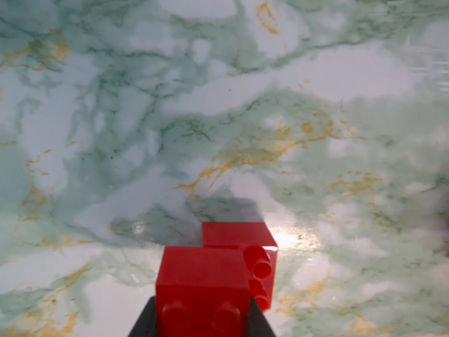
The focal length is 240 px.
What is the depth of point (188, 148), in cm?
10.9
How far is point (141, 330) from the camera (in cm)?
7.4
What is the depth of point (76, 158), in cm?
11.0
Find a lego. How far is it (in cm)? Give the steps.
Position in the image: (202, 289)
Endpoints: (156, 304), (247, 308)
Size in the image = sqrt((247 - 156)**2 + (308 - 304)**2) = 91 px
True size ~ 3.0 cm
Depth = focal length * true size / size in the image = 240 * 3.0 / 91 = 7.9 cm
